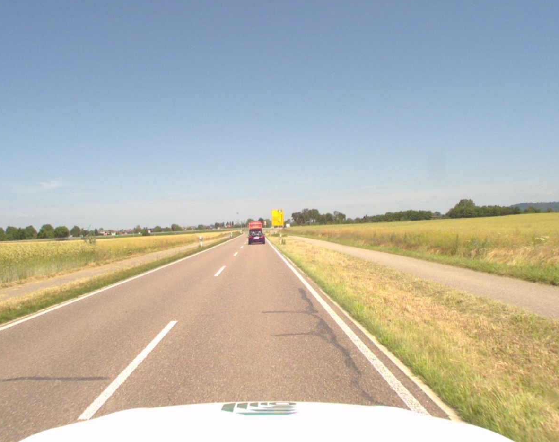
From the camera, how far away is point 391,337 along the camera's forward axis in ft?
20.2

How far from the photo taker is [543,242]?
2057cm

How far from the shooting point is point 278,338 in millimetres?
6423

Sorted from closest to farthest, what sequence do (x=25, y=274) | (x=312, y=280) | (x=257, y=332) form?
(x=257, y=332) < (x=312, y=280) < (x=25, y=274)

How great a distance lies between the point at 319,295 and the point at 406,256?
14.9 meters

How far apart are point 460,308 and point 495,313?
2.63 ft

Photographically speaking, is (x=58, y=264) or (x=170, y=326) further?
(x=58, y=264)

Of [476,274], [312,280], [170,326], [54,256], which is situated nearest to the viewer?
[170,326]

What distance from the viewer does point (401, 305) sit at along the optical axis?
8778mm

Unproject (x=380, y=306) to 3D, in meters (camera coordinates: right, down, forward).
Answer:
(1.84, 1.57, 8.63)

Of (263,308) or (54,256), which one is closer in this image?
(263,308)

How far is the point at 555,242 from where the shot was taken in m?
18.4

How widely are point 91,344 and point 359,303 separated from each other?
4808 mm

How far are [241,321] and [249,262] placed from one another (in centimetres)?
1379

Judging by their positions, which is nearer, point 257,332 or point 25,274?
point 257,332

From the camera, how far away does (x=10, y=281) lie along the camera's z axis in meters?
18.6

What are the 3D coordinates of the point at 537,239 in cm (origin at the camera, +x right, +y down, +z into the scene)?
(1169, 83, 2173)

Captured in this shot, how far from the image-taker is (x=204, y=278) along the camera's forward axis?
1457cm

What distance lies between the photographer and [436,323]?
734 cm

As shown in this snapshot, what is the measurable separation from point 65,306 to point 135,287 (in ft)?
9.69

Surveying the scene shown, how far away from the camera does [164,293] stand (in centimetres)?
1126

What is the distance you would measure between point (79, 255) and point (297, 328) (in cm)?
2481

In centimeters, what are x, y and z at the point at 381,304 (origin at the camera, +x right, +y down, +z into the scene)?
(188, 157, 877)
